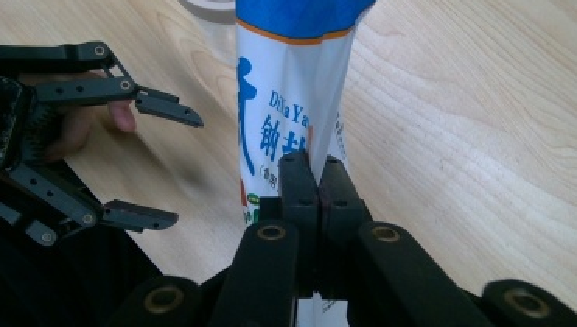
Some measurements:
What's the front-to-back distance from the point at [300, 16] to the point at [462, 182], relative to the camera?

6.7 inches

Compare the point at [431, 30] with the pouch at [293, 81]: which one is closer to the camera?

the pouch at [293, 81]

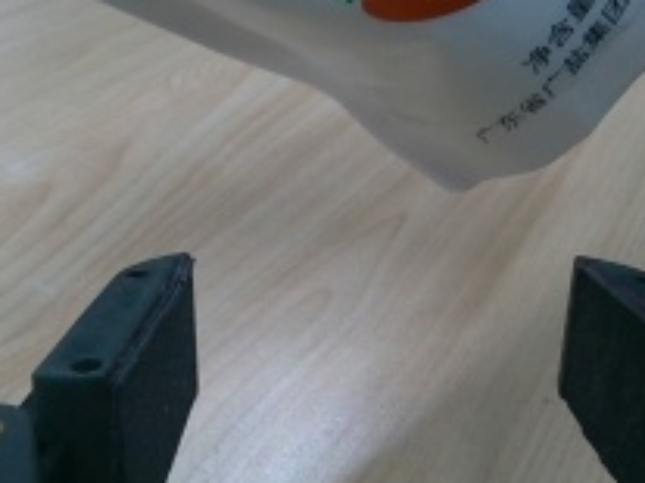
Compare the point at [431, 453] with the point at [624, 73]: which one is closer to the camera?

the point at [624, 73]

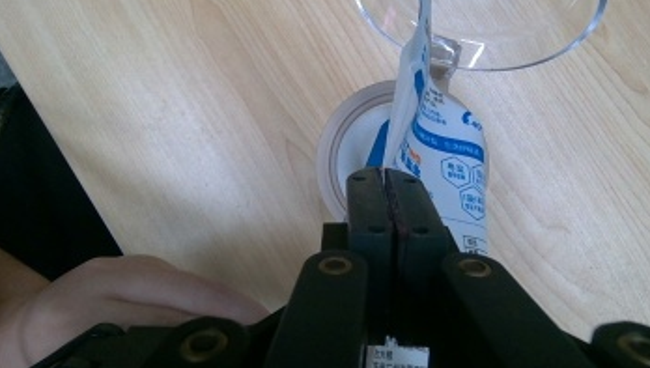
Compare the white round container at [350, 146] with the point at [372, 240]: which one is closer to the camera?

the point at [372, 240]

